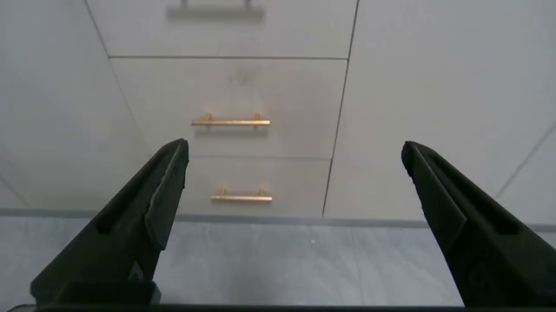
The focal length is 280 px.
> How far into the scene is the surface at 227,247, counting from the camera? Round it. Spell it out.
Thirty-three inches
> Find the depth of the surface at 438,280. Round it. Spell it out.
Thirty inches
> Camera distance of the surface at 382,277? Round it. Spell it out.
Thirty inches
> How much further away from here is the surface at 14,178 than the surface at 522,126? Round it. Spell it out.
Seven inches
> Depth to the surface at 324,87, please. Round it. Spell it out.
Twenty inches
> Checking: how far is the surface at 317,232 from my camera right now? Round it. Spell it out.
Thirty-four inches
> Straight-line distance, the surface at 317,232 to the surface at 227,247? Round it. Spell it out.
Eleven inches
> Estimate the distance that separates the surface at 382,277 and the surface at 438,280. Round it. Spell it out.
Six inches
